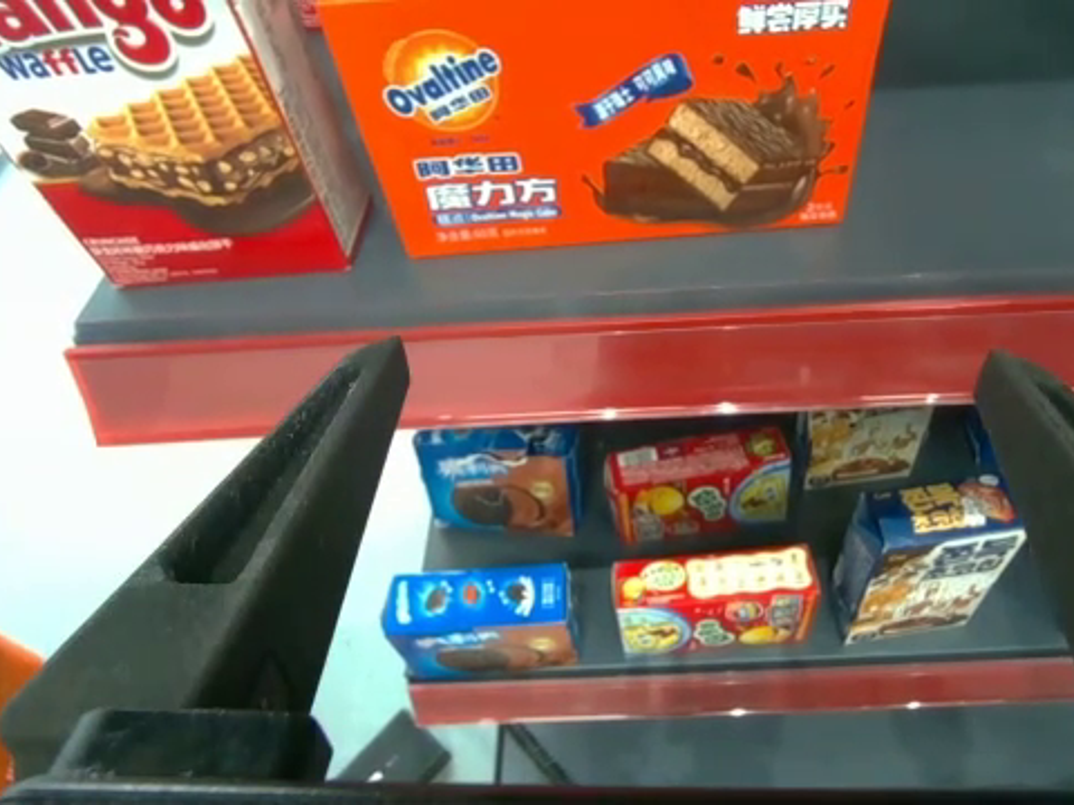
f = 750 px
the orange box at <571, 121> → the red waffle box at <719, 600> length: 38.3 cm
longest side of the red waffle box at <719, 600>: 14.4 cm
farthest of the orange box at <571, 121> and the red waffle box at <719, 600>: The red waffle box
